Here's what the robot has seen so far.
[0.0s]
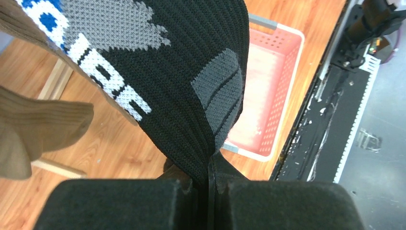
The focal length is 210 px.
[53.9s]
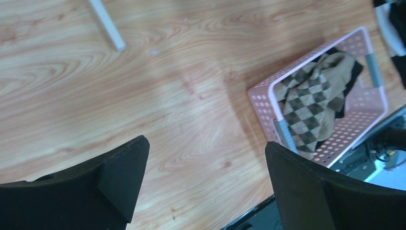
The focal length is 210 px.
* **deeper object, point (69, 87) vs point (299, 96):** point (299, 96)
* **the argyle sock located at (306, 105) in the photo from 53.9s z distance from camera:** 41.4 centimetres
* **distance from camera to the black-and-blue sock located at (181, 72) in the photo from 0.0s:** 7.8 centimetres
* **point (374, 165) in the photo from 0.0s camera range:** 47.5 centimetres
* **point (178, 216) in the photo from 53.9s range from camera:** 37.2 centimetres
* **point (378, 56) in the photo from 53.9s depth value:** 59.2 centimetres
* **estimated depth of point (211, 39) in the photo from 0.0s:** 8.4 centimetres
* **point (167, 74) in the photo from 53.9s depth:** 35.4 centimetres
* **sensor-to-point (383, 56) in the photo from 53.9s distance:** 60.4 centimetres
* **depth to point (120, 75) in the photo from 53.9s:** 32.5 centimetres
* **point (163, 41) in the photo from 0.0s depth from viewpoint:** 7.3 centimetres
